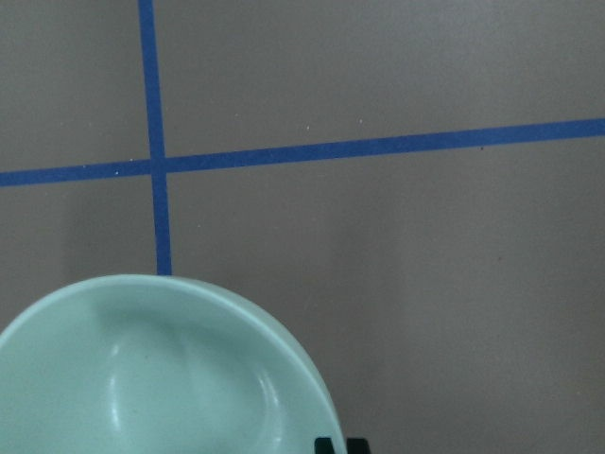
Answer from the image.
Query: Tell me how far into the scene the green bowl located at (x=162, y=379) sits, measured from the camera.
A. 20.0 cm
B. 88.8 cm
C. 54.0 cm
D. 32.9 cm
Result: A. 20.0 cm
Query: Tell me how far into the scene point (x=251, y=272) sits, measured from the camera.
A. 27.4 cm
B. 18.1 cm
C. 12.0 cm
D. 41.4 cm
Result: A. 27.4 cm
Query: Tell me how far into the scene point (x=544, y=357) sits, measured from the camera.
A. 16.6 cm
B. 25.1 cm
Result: B. 25.1 cm
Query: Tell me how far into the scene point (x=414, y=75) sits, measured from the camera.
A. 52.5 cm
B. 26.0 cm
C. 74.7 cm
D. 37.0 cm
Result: B. 26.0 cm
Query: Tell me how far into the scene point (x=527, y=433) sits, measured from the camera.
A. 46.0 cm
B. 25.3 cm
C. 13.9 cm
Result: B. 25.3 cm
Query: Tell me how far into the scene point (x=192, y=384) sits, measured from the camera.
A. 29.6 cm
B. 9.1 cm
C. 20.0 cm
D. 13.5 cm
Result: C. 20.0 cm
